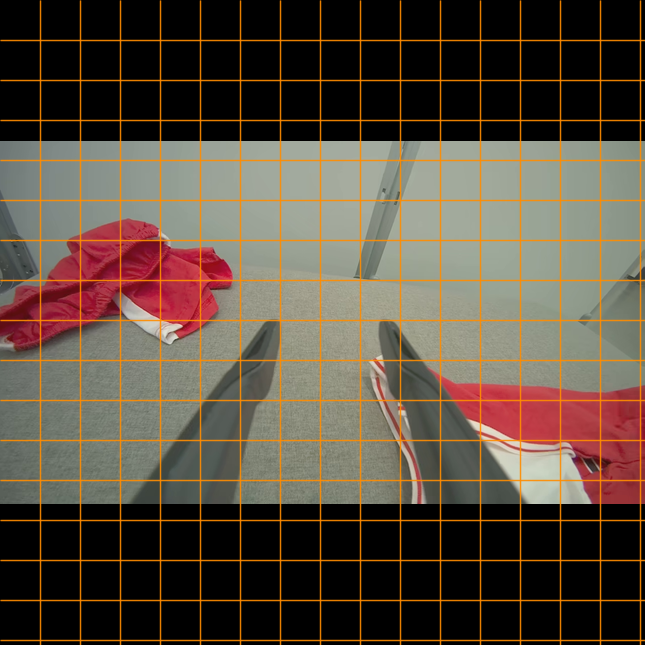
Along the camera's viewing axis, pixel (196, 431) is six centimetres out.
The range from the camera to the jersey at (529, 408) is twenty-five centimetres.
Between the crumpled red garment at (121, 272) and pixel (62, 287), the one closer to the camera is pixel (62, 287).
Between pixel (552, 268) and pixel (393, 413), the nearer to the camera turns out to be pixel (393, 413).
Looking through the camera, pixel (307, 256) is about sixty-two centimetres away.
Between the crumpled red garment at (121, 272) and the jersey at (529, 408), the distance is forty-seven centimetres.
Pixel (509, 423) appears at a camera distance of twenty-four centimetres.
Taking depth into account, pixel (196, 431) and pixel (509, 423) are twenty-nine centimetres apart.
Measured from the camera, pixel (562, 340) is forty centimetres away.
